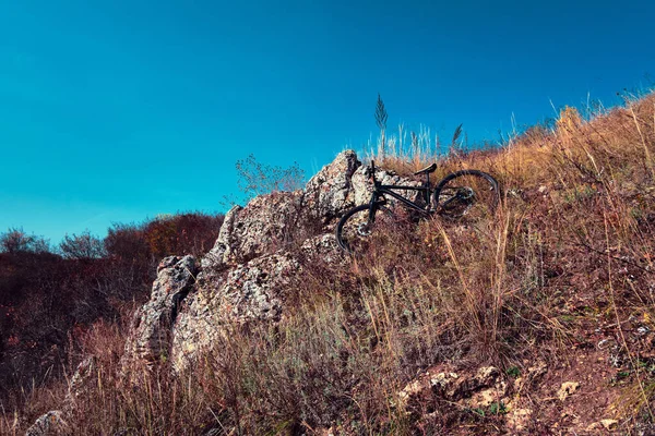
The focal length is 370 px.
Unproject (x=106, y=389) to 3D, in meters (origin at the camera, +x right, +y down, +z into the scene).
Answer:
(-1.52, 1.18, 2.52)

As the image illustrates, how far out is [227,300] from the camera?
5.10 meters

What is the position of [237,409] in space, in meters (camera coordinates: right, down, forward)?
(-0.55, 1.17, 2.25)

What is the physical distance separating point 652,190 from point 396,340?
312cm

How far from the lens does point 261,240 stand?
670cm

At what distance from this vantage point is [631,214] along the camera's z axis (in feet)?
9.25

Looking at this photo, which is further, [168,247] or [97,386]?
[168,247]

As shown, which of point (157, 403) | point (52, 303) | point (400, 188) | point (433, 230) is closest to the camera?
point (157, 403)

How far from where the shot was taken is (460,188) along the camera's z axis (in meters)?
5.64

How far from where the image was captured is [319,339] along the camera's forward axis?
300 cm

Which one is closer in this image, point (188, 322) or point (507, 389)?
point (507, 389)

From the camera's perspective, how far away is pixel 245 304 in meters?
4.91

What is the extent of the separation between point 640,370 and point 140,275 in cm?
1189

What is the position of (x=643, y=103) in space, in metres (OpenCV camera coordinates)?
(5.88, -2.14, 6.84)

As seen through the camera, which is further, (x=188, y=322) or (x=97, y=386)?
(x=188, y=322)

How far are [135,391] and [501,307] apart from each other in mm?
2541

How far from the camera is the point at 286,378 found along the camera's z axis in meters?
2.43

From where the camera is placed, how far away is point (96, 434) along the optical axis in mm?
2357

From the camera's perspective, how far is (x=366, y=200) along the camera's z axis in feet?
21.6

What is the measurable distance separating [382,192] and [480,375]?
3821 millimetres

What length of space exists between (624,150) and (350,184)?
4.11 meters

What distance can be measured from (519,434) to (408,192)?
4.76 meters

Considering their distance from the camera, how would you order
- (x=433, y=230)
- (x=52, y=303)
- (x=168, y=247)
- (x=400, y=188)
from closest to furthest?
1. (x=433, y=230)
2. (x=400, y=188)
3. (x=52, y=303)
4. (x=168, y=247)
